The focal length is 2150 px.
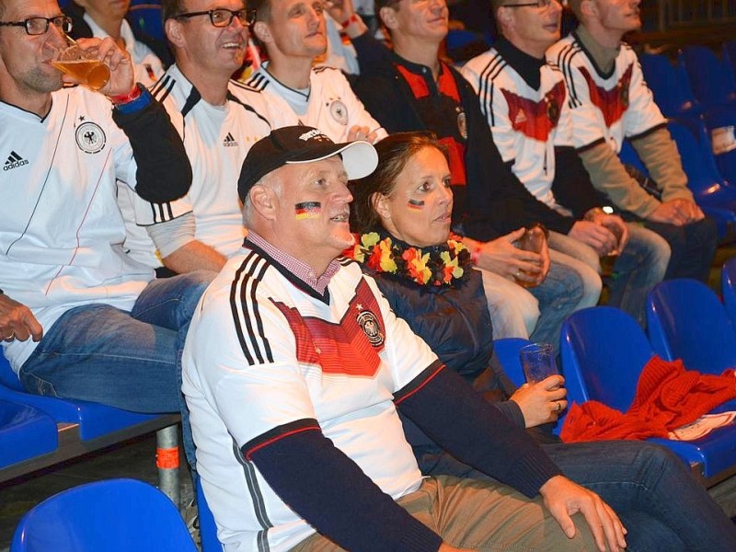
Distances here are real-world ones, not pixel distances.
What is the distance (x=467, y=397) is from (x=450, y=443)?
0.12m

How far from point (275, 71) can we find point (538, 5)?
1.97 meters

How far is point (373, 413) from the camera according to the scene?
4699 millimetres

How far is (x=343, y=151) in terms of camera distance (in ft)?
16.8

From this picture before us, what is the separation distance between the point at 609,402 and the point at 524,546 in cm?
200

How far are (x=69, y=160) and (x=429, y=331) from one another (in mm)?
1307

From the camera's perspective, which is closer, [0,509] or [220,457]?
[220,457]

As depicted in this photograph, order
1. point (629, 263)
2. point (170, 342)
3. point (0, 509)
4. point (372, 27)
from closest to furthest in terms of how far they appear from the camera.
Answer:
point (170, 342)
point (0, 509)
point (629, 263)
point (372, 27)

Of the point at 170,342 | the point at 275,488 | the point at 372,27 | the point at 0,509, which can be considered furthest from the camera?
the point at 372,27

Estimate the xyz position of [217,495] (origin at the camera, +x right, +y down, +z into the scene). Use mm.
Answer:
(-310, 452, 4434)

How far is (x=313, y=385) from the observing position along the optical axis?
447 cm

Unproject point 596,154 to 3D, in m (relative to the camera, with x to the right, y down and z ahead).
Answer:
(1.09, -0.58, 10.30)

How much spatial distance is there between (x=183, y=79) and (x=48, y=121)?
4.37ft

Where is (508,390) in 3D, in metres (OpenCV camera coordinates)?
(0.39, 0.32, 6.02)

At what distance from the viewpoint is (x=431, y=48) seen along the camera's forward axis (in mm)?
9039

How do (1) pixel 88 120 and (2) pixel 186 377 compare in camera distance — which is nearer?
(2) pixel 186 377

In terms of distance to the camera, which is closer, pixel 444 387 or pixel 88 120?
pixel 444 387

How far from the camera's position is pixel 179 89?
7520mm

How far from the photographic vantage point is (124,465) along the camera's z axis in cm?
793

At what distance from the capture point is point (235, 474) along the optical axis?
4.36 meters

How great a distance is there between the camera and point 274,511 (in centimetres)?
433

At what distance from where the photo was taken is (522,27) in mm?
9891

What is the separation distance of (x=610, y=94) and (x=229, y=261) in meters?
6.22
